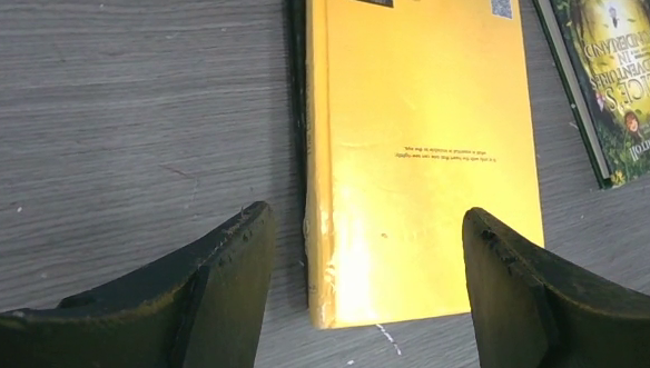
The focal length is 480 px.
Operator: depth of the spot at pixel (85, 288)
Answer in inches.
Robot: The spot at pixel (85, 288) sits about 8.9 in away.
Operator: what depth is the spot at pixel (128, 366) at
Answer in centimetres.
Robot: Approximately 6.5 cm.
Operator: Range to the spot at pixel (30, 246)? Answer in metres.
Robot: The depth is 0.220 m.
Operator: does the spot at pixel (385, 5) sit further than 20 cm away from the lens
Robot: Yes.
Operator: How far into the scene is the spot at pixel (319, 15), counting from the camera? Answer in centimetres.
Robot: Maybe 24.8 cm.
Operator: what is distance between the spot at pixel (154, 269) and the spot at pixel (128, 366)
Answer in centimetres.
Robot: That's roughly 3.4 cm.
